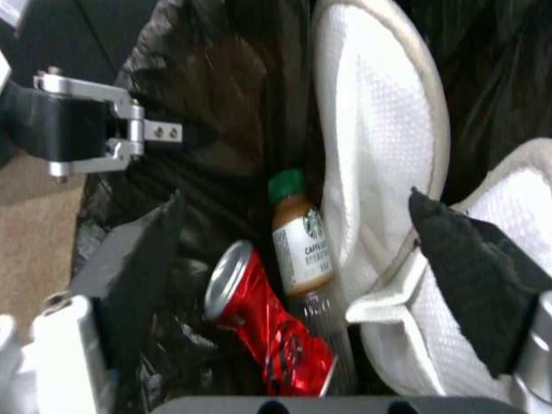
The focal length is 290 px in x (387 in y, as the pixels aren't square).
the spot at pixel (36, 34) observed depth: 0.450 meters
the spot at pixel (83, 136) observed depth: 0.167 meters
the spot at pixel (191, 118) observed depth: 0.237 meters
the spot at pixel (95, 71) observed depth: 0.500 meters
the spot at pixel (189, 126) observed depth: 0.235 meters
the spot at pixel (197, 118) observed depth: 0.239 meters
